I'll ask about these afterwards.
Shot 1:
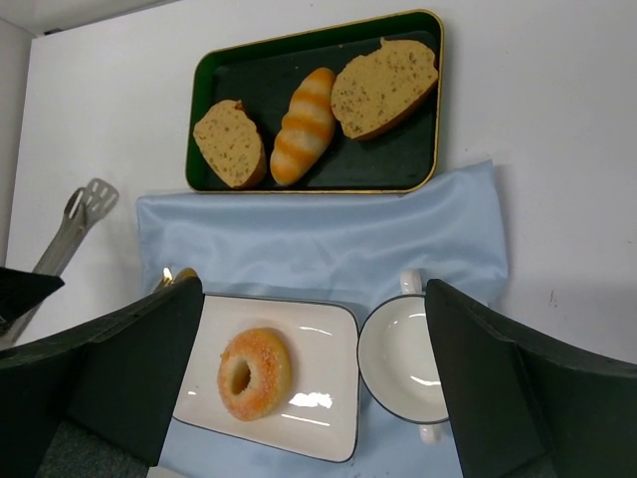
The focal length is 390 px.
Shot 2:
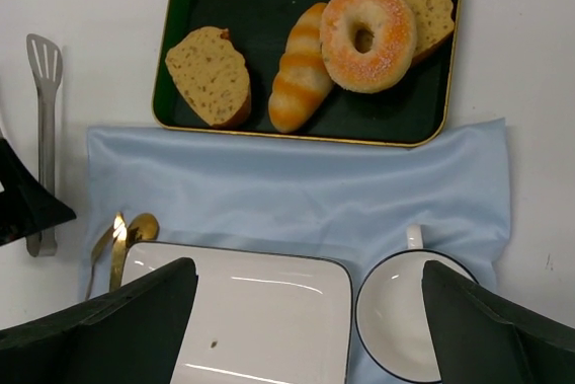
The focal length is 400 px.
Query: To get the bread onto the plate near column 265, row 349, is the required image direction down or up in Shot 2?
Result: Down
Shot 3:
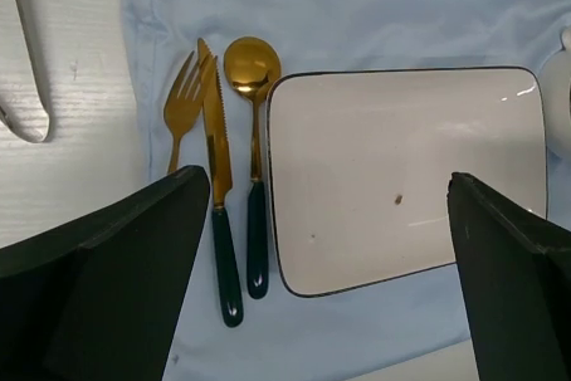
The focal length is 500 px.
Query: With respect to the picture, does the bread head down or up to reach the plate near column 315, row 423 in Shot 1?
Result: Down
